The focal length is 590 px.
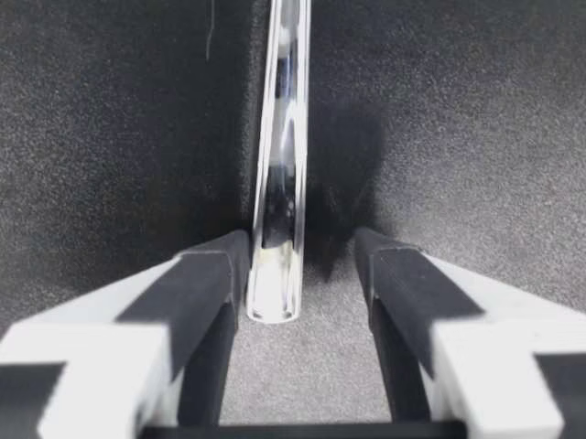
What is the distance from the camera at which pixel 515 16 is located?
6.37 inches

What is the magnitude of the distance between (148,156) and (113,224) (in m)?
0.021

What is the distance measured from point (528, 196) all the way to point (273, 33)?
0.292 feet

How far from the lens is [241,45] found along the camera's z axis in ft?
0.500

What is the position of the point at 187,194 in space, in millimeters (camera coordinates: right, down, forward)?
(-34, -6, 160)

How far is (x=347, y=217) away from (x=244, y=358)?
5.2cm

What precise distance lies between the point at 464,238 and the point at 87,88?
11.4 centimetres

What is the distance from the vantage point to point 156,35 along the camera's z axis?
5.85 inches

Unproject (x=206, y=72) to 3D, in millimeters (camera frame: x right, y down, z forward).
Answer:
(-27, -38, 153)

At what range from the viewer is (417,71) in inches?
6.35

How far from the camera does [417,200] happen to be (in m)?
0.170

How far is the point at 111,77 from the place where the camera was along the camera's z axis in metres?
0.149

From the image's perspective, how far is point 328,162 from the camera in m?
0.164

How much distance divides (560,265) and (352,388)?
0.248ft

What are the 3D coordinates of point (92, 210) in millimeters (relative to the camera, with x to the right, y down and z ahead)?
(-59, -1, 157)

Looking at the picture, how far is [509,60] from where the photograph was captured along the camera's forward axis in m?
0.164

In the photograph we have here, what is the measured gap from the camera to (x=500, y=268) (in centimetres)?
18.0

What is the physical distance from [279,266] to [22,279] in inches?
2.75
